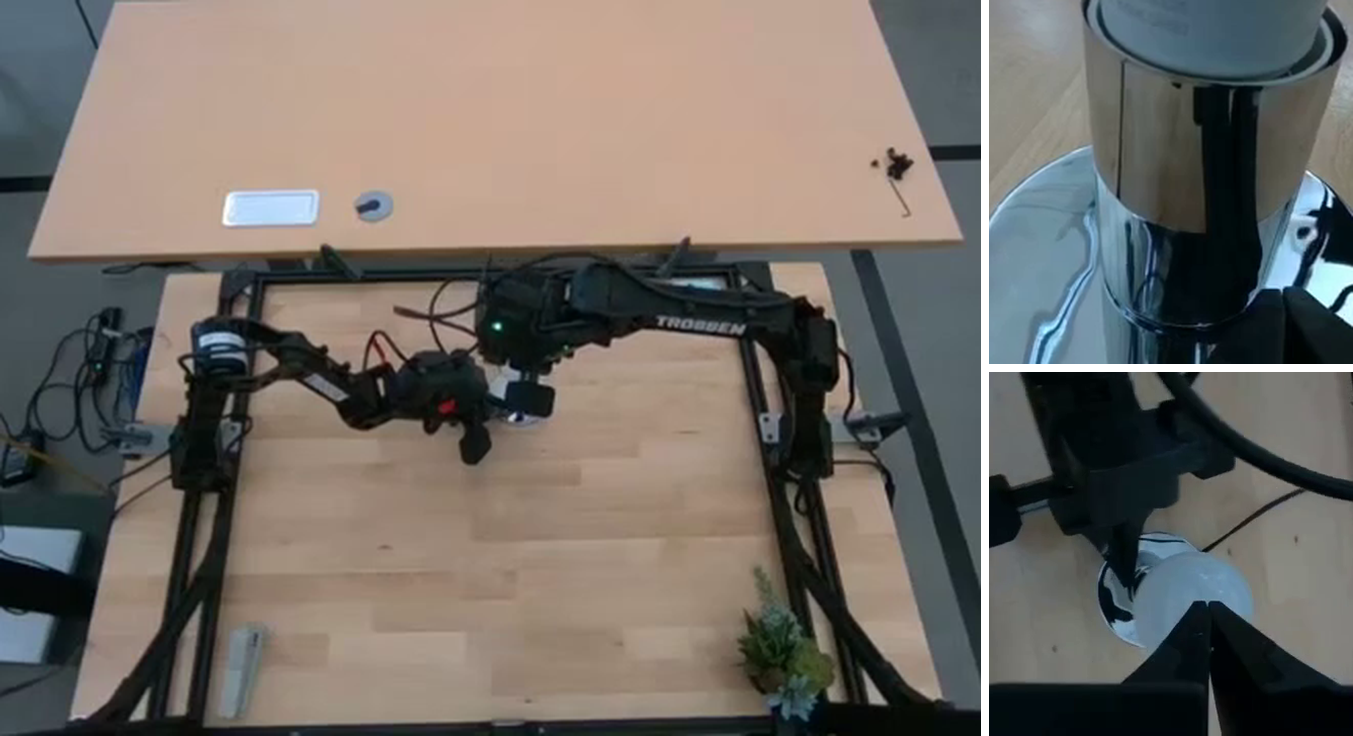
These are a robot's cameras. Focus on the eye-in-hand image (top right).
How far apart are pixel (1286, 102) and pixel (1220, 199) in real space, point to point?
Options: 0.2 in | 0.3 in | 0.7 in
0.7 in
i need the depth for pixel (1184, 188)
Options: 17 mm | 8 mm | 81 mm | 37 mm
81 mm
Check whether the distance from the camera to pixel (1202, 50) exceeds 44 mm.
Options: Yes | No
Yes
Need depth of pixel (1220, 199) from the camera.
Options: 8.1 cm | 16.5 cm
8.1 cm
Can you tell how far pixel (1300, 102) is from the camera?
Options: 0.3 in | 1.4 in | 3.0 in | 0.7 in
3.0 in
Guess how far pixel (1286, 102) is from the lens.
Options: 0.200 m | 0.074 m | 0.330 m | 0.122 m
0.074 m
